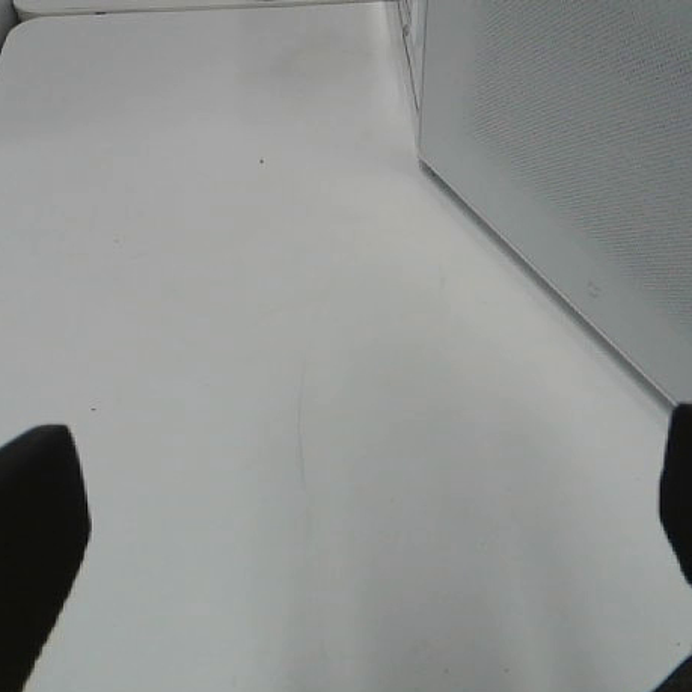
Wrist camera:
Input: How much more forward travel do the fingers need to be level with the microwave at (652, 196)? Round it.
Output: Approximately 25cm.
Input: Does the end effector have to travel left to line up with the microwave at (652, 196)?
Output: No.
